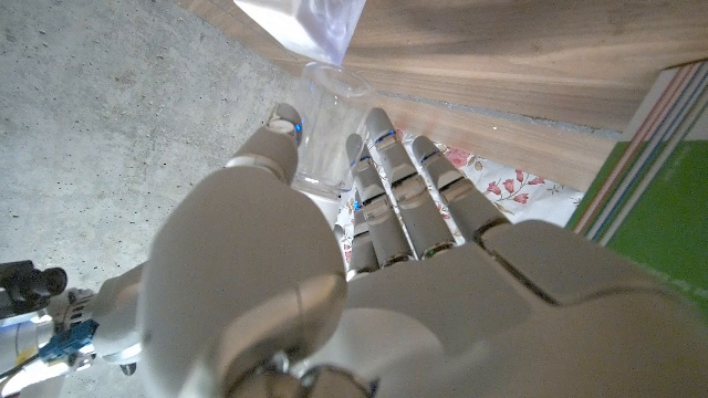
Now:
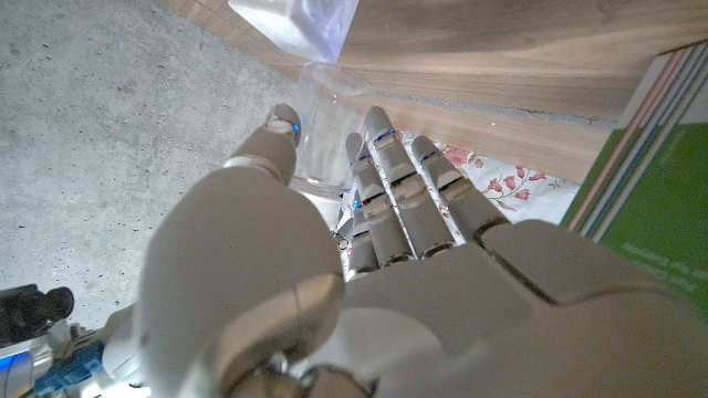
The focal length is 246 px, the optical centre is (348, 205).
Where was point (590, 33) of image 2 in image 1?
[598, 44]
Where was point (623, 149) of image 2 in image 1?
[627, 162]
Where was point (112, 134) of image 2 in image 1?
[109, 125]
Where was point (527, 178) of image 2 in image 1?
[526, 182]
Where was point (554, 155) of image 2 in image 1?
[555, 161]
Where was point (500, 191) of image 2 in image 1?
[499, 194]
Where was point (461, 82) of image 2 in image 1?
[465, 85]
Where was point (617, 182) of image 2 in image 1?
[620, 196]
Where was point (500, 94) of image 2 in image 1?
[504, 99]
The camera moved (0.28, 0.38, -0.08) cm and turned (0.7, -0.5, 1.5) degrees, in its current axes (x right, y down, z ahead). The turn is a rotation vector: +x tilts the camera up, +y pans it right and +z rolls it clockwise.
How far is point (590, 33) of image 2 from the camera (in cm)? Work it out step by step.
In image 1: (598, 44)
Lens distortion: small, but non-square pixels can throw off triangulation
Depth ≈ 12.6 cm
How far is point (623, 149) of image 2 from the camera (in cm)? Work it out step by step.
In image 1: (627, 162)
Lens distortion: small
Without the rotation = (627, 162) rotated by (-0.7, 0.5, -1.5) degrees = (630, 157)
Parallax in y = 157 - 149 = 8 px, too small to triangulate
Depth ≈ 11.9 cm
